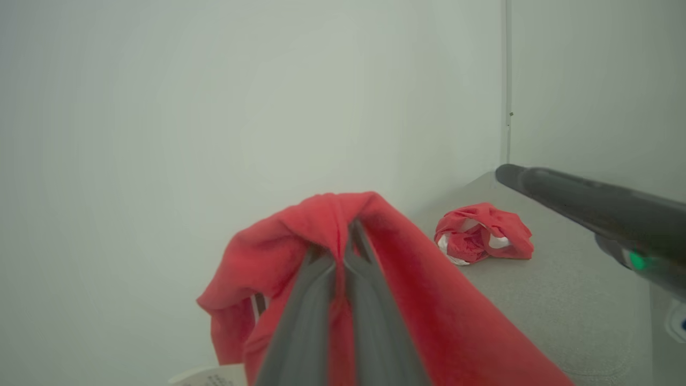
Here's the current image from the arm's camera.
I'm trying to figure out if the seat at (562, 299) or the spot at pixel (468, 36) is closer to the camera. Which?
The seat at (562, 299).
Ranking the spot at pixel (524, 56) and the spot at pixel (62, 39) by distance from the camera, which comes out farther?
The spot at pixel (524, 56).
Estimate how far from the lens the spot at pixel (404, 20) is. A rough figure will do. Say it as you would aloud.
Eighty-four centimetres.
